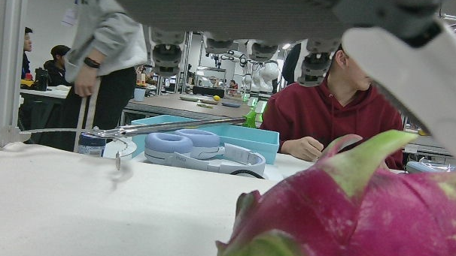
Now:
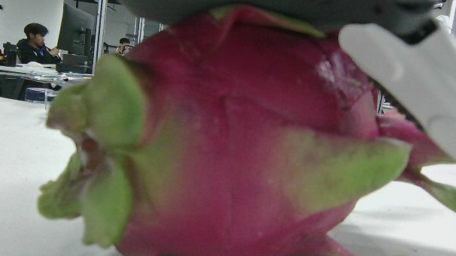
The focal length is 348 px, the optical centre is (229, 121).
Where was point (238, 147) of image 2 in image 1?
out of view
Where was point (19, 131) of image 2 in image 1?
[102, 200]
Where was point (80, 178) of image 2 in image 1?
out of view
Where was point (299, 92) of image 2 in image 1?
out of view
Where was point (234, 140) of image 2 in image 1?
out of view
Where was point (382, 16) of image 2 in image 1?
on the gripper
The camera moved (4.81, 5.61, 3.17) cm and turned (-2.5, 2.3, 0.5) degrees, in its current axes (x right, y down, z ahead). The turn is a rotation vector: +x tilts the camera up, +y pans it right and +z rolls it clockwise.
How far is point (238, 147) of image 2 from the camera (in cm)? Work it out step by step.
In image 1: out of view, so can't triangulate
Estimated depth ≈ 9.7 cm
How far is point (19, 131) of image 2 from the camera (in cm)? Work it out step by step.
In image 1: (102, 200)
Lens distortion: small
Without the rotation = (102, 200) rotated by (2.5, -2.3, -0.5) degrees = (88, 186)
Parallax in x = 88 - 19 = 69 px
Pixels from centre = 88 - 229 = -141 px
Depth = (focal length × move right - pixels from centre × move ahead) / parallax = (348 × 4.81 - (-141) × 3.17) / 69 = (1673.88 - (-446.97)) / 69 = 2120.85 / 69 = 30.7 cm
